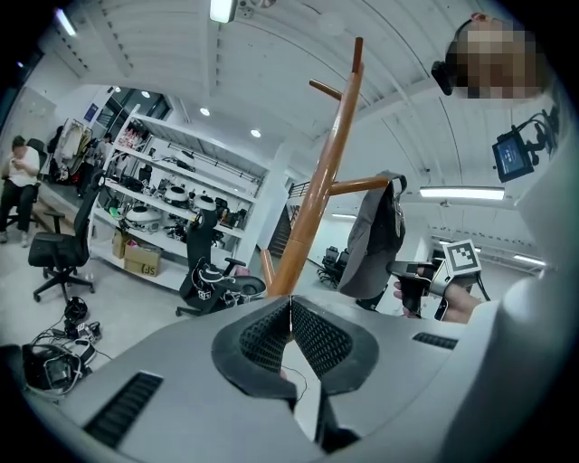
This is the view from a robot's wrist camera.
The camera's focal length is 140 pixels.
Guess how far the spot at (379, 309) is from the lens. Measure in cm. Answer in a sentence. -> The spot at (379, 309) lies at roughly 301.2 cm from the camera.
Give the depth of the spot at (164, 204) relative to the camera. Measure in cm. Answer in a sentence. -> From the viewpoint of this photo, the spot at (164, 204) is 120.1 cm away.
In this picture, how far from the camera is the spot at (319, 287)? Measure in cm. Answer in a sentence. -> In camera coordinates, the spot at (319, 287) has a depth of 342.5 cm.
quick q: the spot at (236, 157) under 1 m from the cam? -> No.
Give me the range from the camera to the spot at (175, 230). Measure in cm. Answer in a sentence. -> The spot at (175, 230) is at a depth of 143.6 cm.
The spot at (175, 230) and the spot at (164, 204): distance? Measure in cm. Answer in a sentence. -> The estimated distance from the spot at (164, 204) to the spot at (175, 230) is 36.8 cm.
